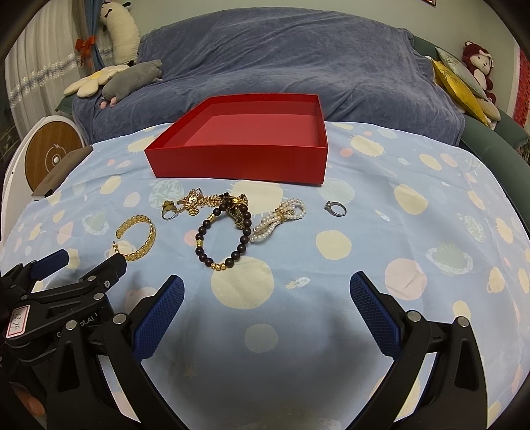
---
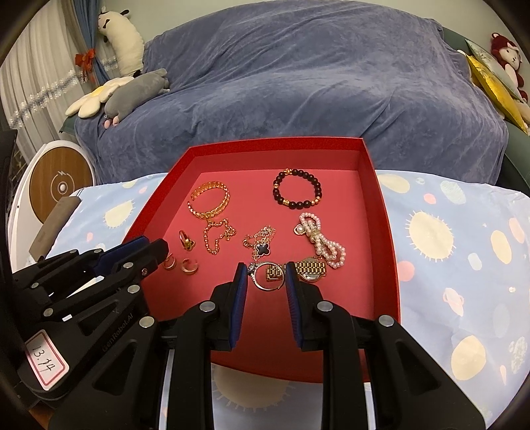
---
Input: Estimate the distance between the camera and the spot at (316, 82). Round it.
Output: About 0.57 metres
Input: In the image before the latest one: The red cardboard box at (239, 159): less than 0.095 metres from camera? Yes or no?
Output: No
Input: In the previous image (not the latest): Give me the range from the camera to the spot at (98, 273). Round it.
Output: About 0.10 metres
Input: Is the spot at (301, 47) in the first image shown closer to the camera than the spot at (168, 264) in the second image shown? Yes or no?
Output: No
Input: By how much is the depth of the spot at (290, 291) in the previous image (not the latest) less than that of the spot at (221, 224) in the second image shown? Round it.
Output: 0.07 metres
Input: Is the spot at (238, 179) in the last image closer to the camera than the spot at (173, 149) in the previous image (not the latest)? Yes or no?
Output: No
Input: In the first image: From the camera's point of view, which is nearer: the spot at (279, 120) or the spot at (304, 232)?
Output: The spot at (304, 232)
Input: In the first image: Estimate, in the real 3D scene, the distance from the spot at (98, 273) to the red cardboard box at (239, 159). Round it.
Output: About 0.18 metres
